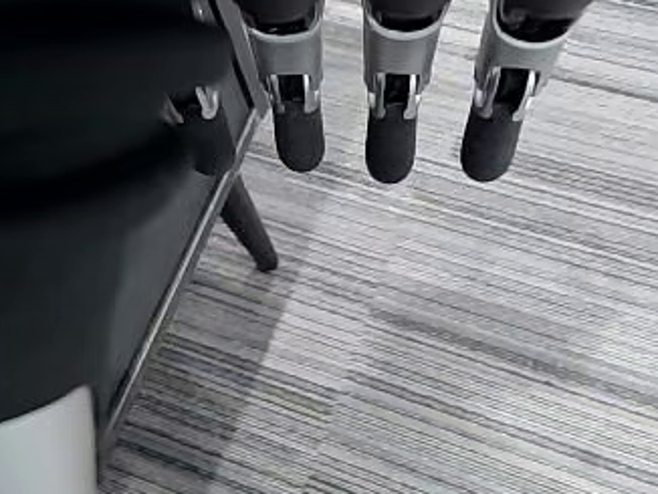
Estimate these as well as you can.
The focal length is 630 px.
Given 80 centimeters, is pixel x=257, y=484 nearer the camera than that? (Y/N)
Y.
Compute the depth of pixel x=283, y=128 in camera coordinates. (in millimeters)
182 millimeters.
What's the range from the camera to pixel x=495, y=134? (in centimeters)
16.9 centimeters.
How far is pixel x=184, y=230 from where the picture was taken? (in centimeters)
39.7 centimeters.
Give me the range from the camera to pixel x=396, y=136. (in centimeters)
18.2 centimeters.
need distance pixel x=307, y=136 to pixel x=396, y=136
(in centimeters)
2.5 centimeters.
